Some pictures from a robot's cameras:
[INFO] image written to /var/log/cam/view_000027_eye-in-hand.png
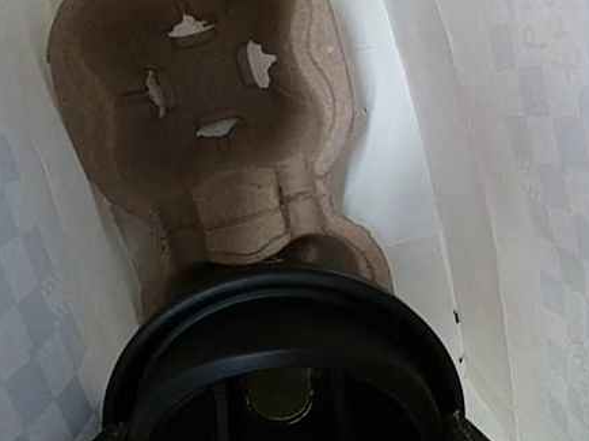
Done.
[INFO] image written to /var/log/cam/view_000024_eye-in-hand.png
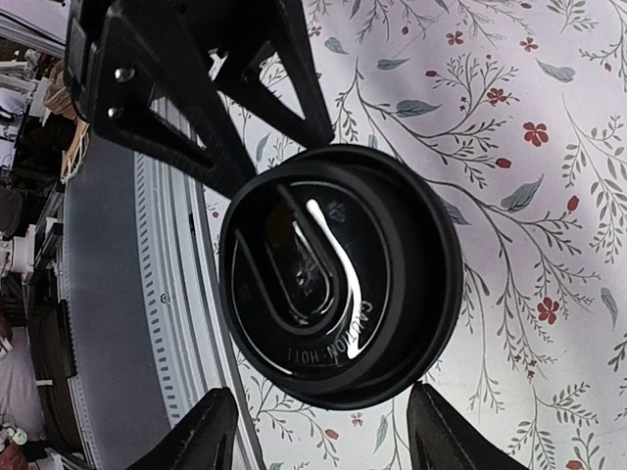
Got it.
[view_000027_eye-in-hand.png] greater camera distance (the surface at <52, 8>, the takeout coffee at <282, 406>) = The surface at <52, 8>
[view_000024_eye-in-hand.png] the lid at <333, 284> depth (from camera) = 3.6 inches
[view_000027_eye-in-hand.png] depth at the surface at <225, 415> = 3.4 inches
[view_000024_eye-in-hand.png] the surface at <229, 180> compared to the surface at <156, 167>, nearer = The surface at <229, 180>
